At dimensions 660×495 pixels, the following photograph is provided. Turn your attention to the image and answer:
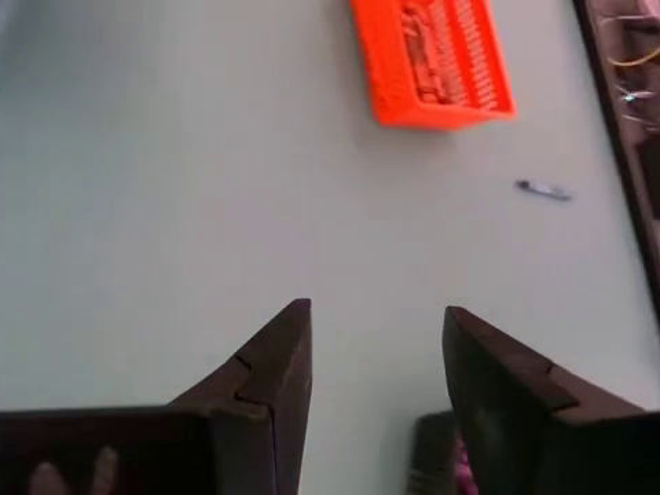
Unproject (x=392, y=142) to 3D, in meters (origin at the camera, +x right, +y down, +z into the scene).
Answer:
(0.050, -0.084, 0.356)

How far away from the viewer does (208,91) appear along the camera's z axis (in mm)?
281

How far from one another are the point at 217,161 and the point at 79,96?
0.262 feet

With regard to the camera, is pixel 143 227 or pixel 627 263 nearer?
pixel 143 227

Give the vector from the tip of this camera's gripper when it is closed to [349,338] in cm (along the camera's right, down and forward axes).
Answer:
(0.1, 4.1, 18.5)

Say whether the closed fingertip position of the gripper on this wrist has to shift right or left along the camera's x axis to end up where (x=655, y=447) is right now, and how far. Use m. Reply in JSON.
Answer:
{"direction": "right", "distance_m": 0.020}

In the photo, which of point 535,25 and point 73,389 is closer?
point 73,389

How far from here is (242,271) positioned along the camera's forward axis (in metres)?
0.267

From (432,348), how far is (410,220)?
0.323 feet

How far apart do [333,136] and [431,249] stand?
11.6cm

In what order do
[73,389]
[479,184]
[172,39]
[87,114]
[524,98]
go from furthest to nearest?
1. [524,98]
2. [479,184]
3. [172,39]
4. [87,114]
5. [73,389]

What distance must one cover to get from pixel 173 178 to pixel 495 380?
0.226 metres

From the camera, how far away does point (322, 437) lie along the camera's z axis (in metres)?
0.268

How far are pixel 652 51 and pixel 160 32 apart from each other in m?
2.841

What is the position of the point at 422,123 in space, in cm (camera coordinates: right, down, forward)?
(7.5, -10.0, 35.8)

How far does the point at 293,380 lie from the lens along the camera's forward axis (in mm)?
77

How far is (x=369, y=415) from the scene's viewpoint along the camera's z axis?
288mm

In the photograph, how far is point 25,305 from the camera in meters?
0.208

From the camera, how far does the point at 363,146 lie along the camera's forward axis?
339 mm

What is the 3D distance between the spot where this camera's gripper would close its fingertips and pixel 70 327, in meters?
0.175

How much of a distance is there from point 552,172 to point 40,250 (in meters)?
0.461

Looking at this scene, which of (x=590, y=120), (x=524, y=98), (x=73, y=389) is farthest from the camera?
(x=590, y=120)

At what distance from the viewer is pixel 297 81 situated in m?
0.320

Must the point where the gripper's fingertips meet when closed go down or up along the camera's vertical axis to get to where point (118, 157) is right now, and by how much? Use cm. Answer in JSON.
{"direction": "up", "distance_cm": 6.9}

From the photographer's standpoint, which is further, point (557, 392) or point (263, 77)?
point (263, 77)

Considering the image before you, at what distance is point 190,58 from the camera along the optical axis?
28.1 centimetres

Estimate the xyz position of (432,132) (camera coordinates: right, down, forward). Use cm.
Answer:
(8.9, -9.9, 38.3)
